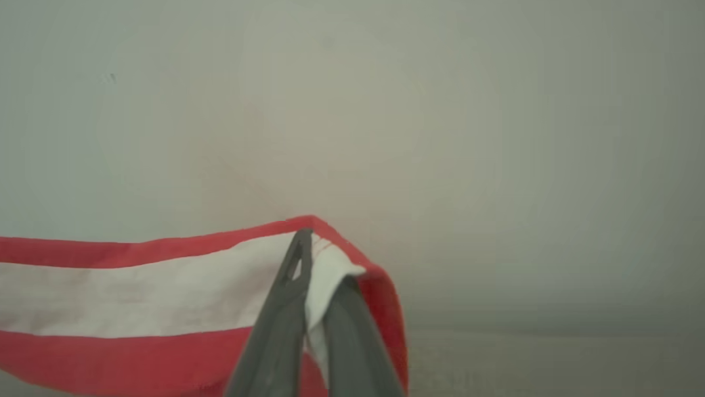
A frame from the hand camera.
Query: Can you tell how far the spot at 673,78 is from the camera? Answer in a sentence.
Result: The camera sees the spot at 673,78 at a depth of 271 millimetres.
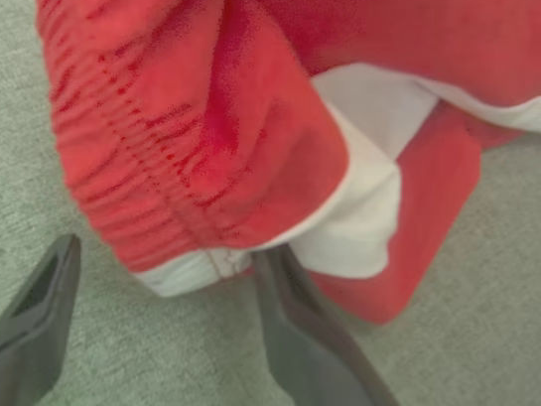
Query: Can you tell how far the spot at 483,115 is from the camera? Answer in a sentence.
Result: The camera sees the spot at 483,115 at a depth of 152 millimetres.
